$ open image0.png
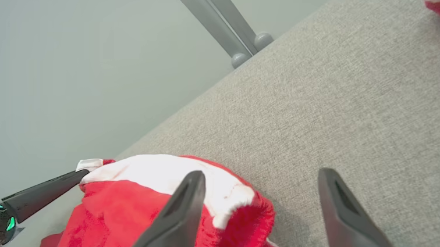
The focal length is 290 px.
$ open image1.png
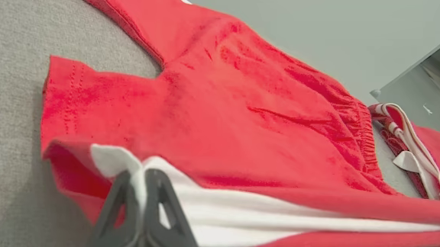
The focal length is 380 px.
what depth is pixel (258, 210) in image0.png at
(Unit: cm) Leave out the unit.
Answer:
13.5
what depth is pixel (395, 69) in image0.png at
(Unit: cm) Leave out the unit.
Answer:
17.2
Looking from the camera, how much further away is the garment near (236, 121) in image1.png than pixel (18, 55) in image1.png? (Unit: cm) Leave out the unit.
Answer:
7.1
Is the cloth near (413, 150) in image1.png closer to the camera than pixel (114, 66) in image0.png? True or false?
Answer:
true
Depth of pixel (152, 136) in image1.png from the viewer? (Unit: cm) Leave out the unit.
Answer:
20.1
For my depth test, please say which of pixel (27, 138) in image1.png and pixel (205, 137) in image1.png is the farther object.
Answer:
pixel (205, 137) in image1.png
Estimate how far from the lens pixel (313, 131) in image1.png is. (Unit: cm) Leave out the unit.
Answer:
34.9
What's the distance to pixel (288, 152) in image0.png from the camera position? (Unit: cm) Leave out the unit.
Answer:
18.7
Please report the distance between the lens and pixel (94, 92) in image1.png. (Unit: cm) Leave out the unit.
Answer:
20.4
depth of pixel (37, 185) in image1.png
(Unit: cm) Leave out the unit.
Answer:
15.3
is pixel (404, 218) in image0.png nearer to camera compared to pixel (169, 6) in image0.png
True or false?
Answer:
true
